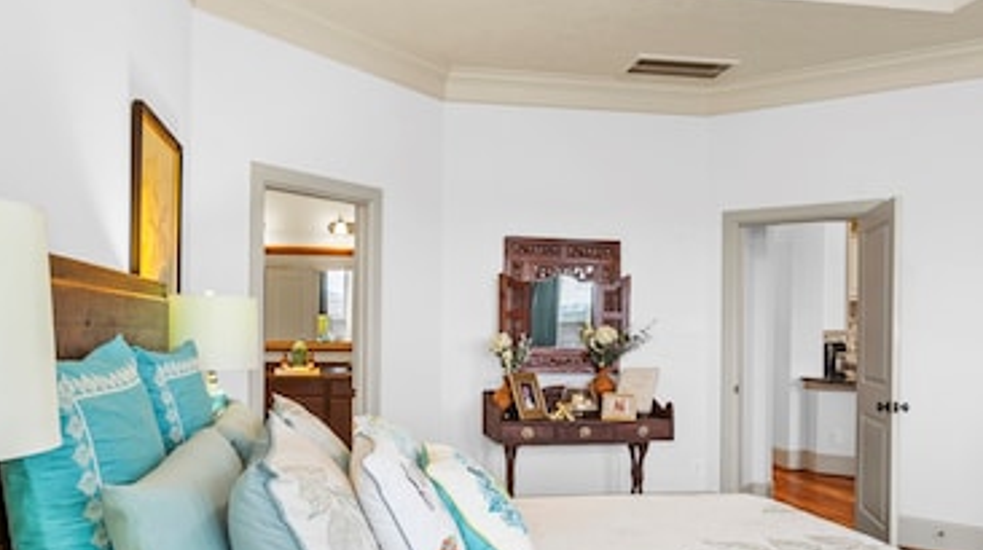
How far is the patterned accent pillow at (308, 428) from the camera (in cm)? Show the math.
Opposite edges: (268, 413), (349, 450)
True size: about 23.8 cm
Apparent size = sqrt((349 - 268)^2 + (450 - 413)^2) = 89 px
Focal length: about 810 px
Depth = focal length * true size / apparent size = 810 * 23.8 / 89 = 216.6 cm
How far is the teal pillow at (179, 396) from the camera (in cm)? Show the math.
Opposite edges: (133, 346), (170, 450)
True size: about 28.1 cm
Apparent size = sqrt((170 - 133)^2 + (450 - 346)^2) = 110 px
Depth = focal length * true size / apparent size = 810 * 28.1 / 110 = 206.9 cm
